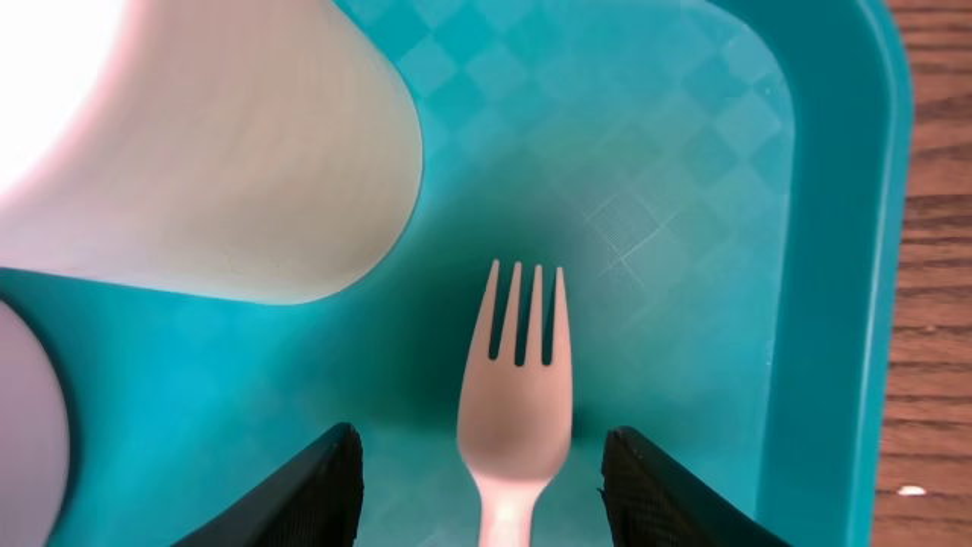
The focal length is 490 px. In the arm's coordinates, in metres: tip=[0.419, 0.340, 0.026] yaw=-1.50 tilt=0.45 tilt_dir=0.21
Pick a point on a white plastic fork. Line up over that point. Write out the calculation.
White plastic fork: pixel (518, 397)
Where the gripper would land: (483, 435)
Offset right in the image ≈ 0.008 m
Offset up in the image ≈ 0.007 m
Image right, in the arm's axes = (cos(yaw), sin(yaw)) = (cos(-1.50), sin(-1.50)) = (0.071, -0.997)
Image up, in the arm's axes = (-sin(yaw), cos(yaw)) = (0.997, 0.071)
Move = offset right · image right + offset up · image up = 0.008 · (0.071, -0.997) + 0.007 · (0.997, 0.071) = (0.008, -0.007) m
Goal = tip + move = (0.419, 0.340) + (0.008, -0.007) = (0.427, 0.333) m
Length of the move = √(0.008² + (-0.007)²) = 0.011 m
Already lined up (within 0.02 m)? 0.011 < 0.02, so yes
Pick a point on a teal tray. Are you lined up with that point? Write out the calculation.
Teal tray: pixel (665, 137)
Where the gripper would land: (483, 435)
Offset right in the image ≈ 0.044 m
Offset up in the image ≈ 0.069 m
Image right, in the arm's axes = (cos(yaw), sin(yaw)) = (cos(-1.50), sin(-1.50)) = (0.071, -0.997)
Image up, in the arm's axes = (-sin(yaw), cos(yaw)) = (0.997, 0.071)
Move = offset right · image right + offset up · image up = 0.044 · (0.071, -0.997) + 0.069 · (0.997, 0.071) = (0.072, -0.039) m
Goal = tip + move = (0.419, 0.340) + (0.072, -0.039) = (0.491, 0.301) m
Length of the move = √(0.072² + (-0.039)²) = 0.082 m
Lined up (within 0.02 m)? 0.082 ≥ 0.02, so no
